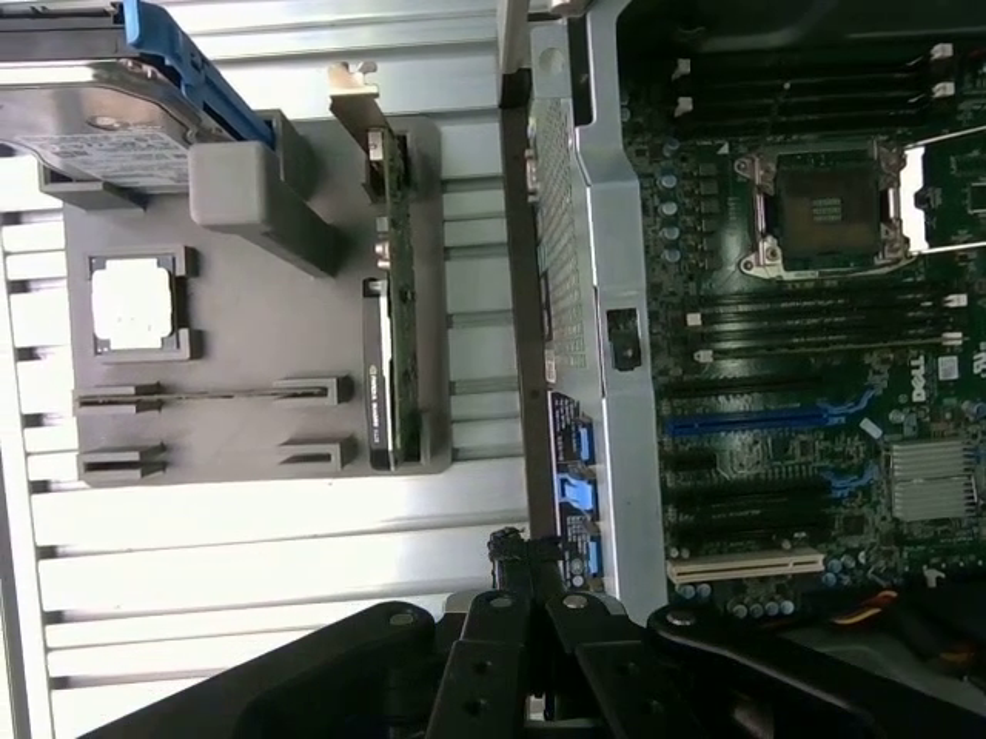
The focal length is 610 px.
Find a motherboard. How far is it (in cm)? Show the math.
Pixel: (800, 356)
Opposite edges: (802, 51), (837, 593)
Span in the image = sqrt((837 - 802)^2 + (593 - 51)^2) = 543 px
Physical span: about 30.9 cm
Distance = focal length * physical span / span in the image = 610 * 30.9 / 543 = 34.7 cm
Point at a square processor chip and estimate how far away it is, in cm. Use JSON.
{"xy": [133, 300], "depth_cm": 33.5}
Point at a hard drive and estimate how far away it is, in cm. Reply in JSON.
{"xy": [77, 93], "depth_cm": 21.4}
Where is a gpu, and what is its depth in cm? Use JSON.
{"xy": [392, 356], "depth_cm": 28.0}
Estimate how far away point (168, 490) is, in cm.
36.1
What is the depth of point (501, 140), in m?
0.34
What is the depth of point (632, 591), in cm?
19.4
